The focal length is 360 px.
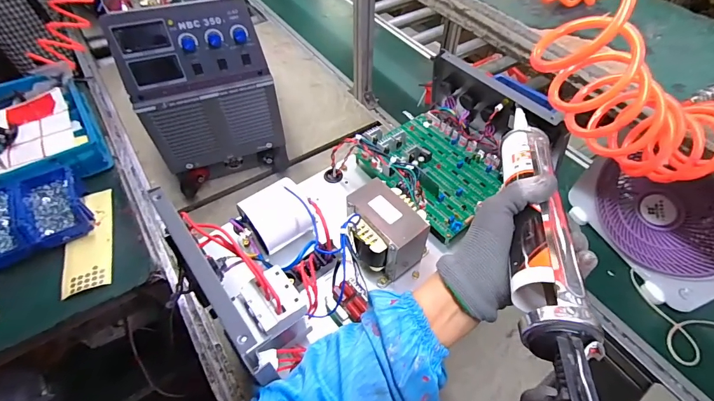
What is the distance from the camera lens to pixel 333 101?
3.649 ft

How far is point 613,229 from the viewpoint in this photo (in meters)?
0.733

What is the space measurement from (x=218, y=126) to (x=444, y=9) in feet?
1.697

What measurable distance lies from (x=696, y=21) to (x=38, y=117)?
4.721ft

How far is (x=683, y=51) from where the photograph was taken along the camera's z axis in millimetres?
529

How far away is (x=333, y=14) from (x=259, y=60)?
1136mm

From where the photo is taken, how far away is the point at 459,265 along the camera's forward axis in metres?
0.309

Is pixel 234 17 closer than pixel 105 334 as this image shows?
Yes

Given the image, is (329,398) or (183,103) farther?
(183,103)

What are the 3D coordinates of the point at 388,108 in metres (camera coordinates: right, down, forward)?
(0.098, -0.276, 1.076)

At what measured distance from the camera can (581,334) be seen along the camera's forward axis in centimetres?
23.2

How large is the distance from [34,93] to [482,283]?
1225mm

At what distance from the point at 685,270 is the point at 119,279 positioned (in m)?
1.077

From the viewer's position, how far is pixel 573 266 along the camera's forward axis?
0.889 ft

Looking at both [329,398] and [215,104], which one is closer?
[329,398]

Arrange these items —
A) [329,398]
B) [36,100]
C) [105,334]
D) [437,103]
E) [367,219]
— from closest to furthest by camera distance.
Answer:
[329,398] < [367,219] < [437,103] < [36,100] < [105,334]

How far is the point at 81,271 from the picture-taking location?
2.394 feet

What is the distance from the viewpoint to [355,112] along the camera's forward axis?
1080mm

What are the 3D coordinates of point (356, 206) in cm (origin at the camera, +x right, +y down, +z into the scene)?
(0.0, 0.7, 43.6)

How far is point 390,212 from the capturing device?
1.389ft

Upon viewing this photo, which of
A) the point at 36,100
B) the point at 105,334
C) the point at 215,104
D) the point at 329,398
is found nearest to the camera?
the point at 329,398

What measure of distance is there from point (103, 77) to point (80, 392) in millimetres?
935

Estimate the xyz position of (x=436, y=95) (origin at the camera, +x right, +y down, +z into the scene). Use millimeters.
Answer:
(148, -194, 655)
